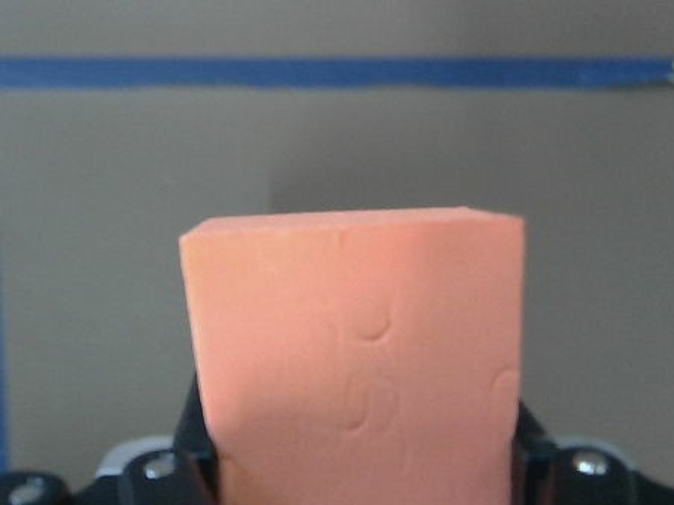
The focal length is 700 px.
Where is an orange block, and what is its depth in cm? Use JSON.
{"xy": [357, 334], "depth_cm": 12.3}
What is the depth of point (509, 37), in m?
0.228
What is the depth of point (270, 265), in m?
0.121
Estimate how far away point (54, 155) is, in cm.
22.4
